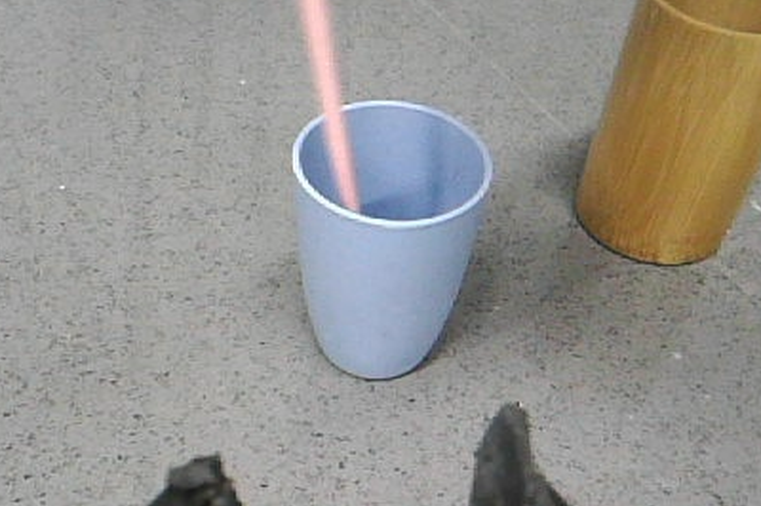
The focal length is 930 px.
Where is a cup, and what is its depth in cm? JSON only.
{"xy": [385, 265], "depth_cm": 35.2}
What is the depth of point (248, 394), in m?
0.41
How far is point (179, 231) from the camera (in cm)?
48.4
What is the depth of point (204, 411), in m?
0.41
